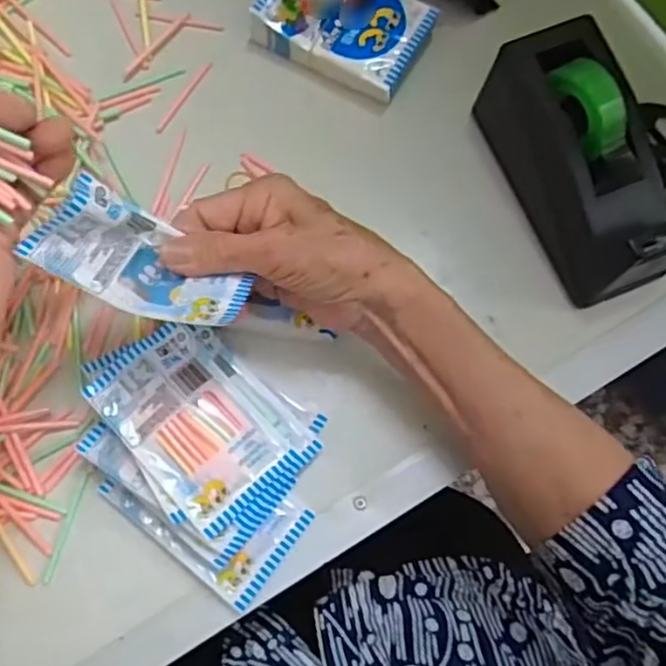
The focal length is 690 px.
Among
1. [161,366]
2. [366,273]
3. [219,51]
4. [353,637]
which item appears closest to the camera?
[366,273]

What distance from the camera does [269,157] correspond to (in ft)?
1.488

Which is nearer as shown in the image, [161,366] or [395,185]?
[161,366]

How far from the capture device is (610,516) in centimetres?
33.6

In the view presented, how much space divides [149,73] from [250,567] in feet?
1.065

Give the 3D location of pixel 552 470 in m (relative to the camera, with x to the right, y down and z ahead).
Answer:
(0.107, 0.068, 0.343)

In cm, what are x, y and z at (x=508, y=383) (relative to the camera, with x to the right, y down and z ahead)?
(8.8, 2.6, 35.2)

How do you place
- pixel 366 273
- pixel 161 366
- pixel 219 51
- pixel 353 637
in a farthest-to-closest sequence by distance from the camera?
pixel 219 51 > pixel 353 637 > pixel 161 366 > pixel 366 273

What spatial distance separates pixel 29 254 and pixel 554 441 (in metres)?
0.267

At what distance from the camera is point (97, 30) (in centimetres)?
46.4

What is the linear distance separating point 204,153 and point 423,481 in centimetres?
25.0

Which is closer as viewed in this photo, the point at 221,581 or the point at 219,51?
the point at 221,581

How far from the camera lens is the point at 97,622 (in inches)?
14.52

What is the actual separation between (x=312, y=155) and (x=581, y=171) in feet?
0.550

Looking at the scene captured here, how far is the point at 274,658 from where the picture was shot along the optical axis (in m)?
0.420

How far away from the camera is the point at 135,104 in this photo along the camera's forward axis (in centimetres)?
45.0

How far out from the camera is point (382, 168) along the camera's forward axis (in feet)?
1.468

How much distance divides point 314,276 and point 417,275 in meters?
0.052

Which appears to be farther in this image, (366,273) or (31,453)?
(31,453)

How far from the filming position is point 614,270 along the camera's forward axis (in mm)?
387

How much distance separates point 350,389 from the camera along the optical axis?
1.358ft

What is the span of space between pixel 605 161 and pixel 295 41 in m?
0.209

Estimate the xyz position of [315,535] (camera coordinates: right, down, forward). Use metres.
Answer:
(-0.010, 0.113, 0.383)
